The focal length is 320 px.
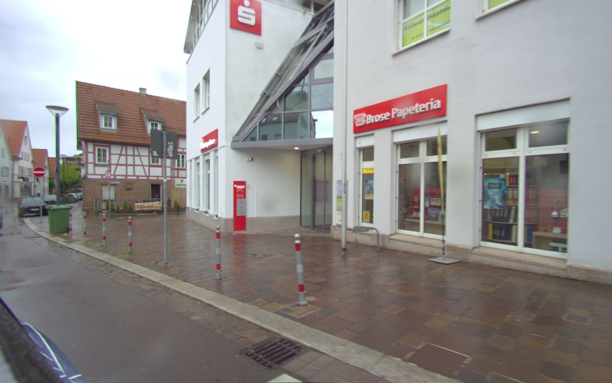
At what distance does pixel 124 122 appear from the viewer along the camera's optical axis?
26.9m

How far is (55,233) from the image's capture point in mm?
13017

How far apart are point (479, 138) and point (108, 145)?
1042 inches

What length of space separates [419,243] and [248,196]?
21.7 feet

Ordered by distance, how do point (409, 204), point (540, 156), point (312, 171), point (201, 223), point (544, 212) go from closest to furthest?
point (540, 156)
point (544, 212)
point (409, 204)
point (312, 171)
point (201, 223)

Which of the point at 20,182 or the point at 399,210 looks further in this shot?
the point at 20,182

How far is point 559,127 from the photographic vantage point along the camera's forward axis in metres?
7.85

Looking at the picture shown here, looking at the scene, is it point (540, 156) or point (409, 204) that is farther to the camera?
point (409, 204)

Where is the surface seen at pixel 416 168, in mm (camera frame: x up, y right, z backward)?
(718, 3951, -10888)

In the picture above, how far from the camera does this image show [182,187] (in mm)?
29968

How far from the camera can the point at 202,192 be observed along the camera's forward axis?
14990mm

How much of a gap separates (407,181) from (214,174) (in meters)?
7.78

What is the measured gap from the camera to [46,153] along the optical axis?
74.5m

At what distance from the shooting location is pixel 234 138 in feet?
38.0

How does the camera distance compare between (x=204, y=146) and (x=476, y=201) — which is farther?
(x=204, y=146)

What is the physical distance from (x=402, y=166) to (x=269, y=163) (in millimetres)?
5610

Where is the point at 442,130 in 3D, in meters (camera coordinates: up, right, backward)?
(1.29, 3.14, -7.06)

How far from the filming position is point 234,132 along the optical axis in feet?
38.1

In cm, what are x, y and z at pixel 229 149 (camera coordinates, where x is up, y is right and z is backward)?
(144, -262, -1152)

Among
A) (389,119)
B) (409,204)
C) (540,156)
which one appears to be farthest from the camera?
(409,204)

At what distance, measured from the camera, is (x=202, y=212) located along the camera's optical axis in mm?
15004

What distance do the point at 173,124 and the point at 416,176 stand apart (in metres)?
25.3

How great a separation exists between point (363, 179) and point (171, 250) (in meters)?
23.3
